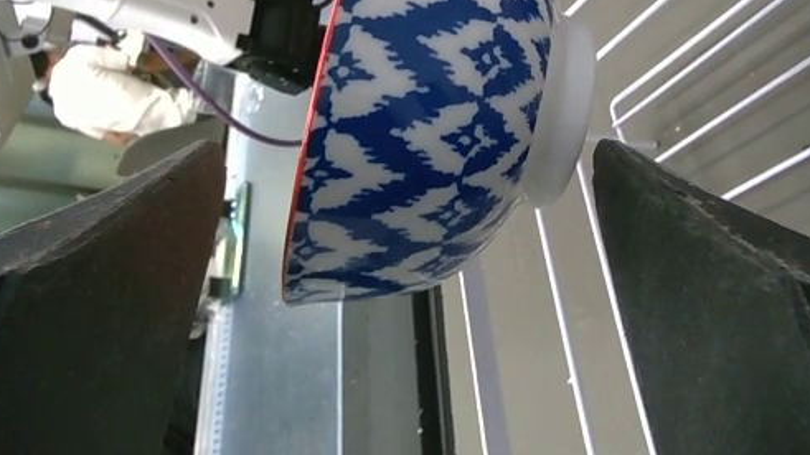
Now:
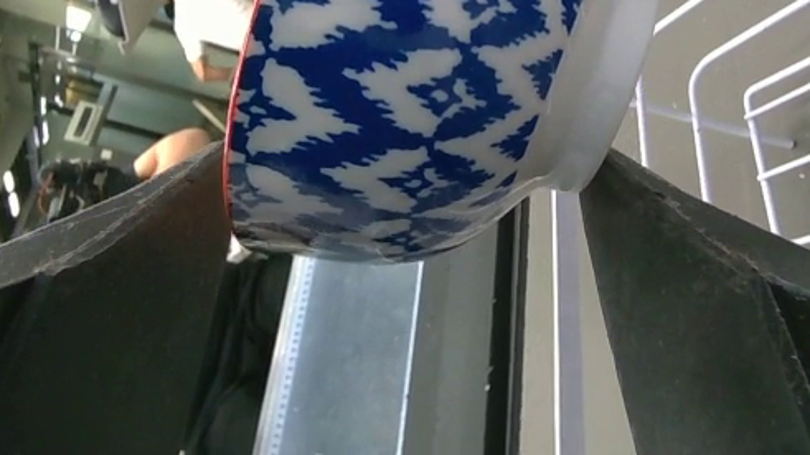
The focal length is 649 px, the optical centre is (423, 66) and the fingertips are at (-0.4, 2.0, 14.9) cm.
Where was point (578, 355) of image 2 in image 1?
[496, 377]
